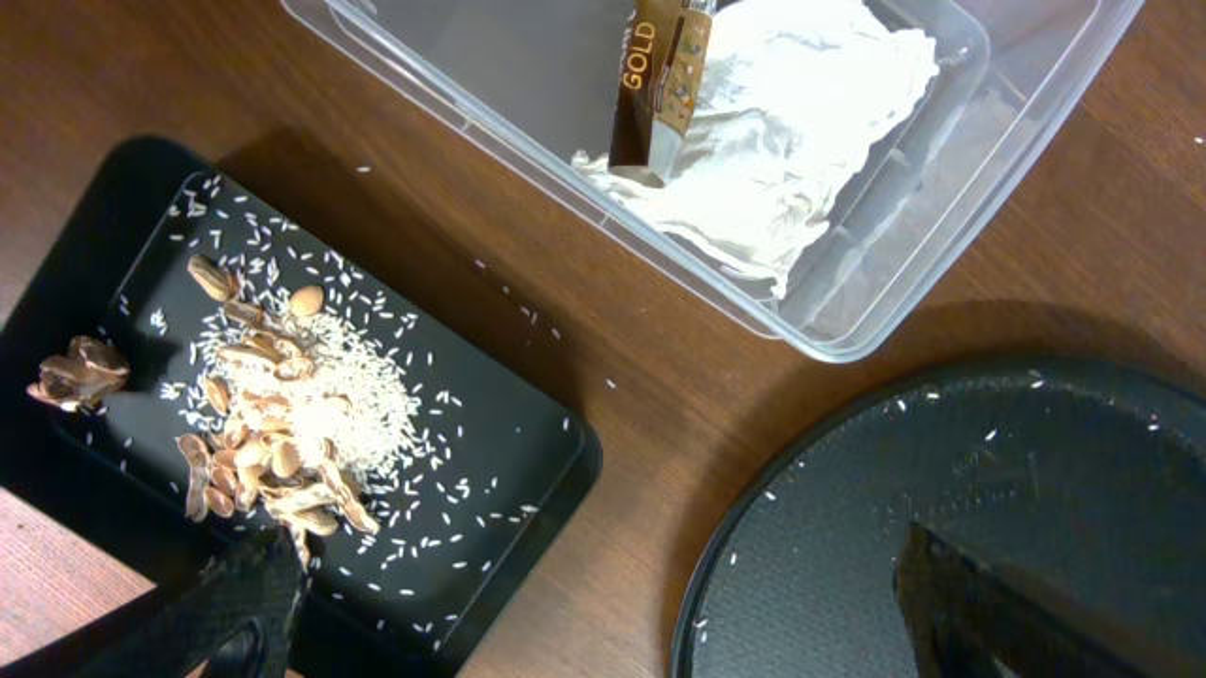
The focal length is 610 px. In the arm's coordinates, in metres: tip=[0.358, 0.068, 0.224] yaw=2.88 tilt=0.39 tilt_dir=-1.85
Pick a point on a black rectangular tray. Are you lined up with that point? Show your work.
Black rectangular tray: pixel (106, 486)
Spot straight below the gripper: (599, 373)
Offset right in the image ≈ -0.264 m
Offset up in the image ≈ -0.063 m
Image right, in the arm's axes = (cos(yaw), sin(yaw)) = (cos(2.88), sin(2.88)) = (-0.966, 0.259)
Image up, in the arm's axes = (-sin(yaw), cos(yaw)) = (-0.259, -0.966)
Move = offset right · image right + offset up · image up = -0.264 · (-0.966, 0.259) + (-0.063) · (-0.259, -0.966) = (0.271, -0.008) m
New position = tip + move = (0.358, 0.068) + (0.271, -0.008) = (0.629, 0.060) m
Length of the move = √(0.271² + (-0.008)²) = 0.271 m
Lined up (within 0.02 m)? 0.271 ≥ 0.02, so no
